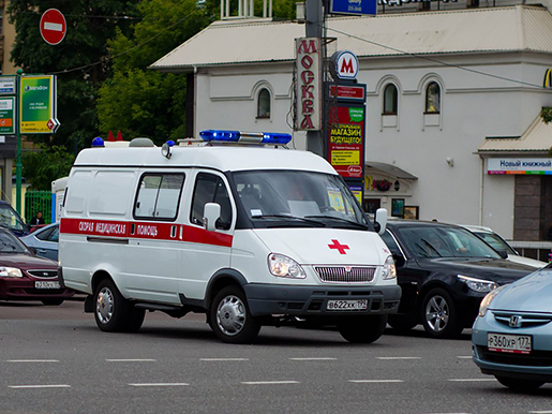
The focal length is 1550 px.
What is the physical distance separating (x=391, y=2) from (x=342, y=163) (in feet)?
114

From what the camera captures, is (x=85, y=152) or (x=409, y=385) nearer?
(x=409, y=385)

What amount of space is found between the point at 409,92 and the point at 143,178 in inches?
1628

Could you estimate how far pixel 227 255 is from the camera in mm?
17891

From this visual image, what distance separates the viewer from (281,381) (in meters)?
13.3

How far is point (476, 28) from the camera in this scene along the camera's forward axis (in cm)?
5786

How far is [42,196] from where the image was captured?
53.9 m

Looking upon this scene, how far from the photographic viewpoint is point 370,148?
61.3 m

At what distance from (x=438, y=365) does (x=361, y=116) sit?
13.9 m

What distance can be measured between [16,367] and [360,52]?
47763 mm

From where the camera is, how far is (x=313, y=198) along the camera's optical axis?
18365 millimetres

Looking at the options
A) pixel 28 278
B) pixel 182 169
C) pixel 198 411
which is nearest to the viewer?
pixel 198 411

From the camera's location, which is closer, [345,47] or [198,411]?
[198,411]

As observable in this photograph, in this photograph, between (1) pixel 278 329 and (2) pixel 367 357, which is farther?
(1) pixel 278 329

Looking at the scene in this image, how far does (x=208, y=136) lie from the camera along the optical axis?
19485mm

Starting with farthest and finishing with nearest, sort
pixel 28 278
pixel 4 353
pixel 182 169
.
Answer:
1. pixel 28 278
2. pixel 182 169
3. pixel 4 353

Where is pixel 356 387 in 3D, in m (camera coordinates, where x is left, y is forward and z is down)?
(-0.67, 12.88, 1.51)

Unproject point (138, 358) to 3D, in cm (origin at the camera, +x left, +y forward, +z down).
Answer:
(137, 1540, 152)

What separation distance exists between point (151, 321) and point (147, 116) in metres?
51.3

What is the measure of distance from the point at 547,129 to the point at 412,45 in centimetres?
682

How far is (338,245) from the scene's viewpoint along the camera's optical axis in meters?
17.7

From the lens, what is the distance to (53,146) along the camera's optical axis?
76357 millimetres

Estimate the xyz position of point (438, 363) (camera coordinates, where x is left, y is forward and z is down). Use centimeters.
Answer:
(-166, 1579, 159)
